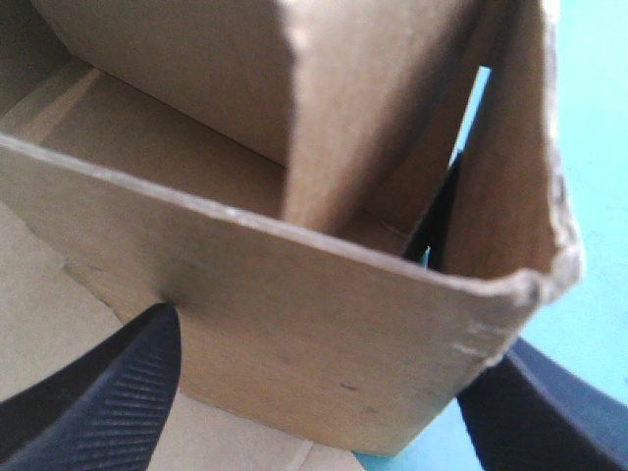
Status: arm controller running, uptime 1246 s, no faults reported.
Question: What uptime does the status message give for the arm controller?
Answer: The arm controller's uptime is 1246 s.

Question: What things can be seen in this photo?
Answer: There are brown cardboard pieces with folded flaps, a blue-green surface and two dark gripper fingers.

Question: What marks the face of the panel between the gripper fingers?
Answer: Small dark specks

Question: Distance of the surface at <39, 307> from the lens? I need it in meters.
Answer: Depth: 0.247 m.

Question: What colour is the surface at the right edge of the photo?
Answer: Turquoise blue

